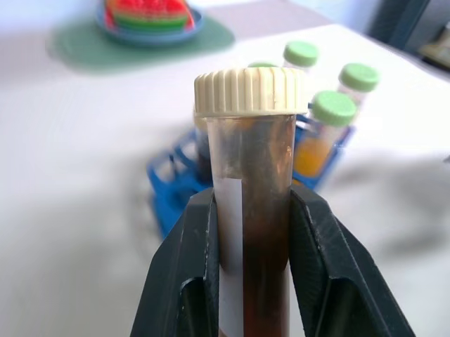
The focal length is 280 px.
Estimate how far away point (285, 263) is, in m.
0.087
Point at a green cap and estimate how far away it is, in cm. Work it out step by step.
Position in the image: (358, 76)
Endpoints: (341, 71), (377, 83)
Size in pixels = sqrt((377 - 341)^2 + (83 - 71)^2) = 38 px
Physical size ≈ 3.5 cm
Depth = focal length * physical size / size in pixels = 280 * 3.5 / 38 = 25.8 cm
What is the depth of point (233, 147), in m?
0.078
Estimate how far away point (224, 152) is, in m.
0.080
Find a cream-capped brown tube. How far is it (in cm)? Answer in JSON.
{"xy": [249, 105], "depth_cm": 7.2}
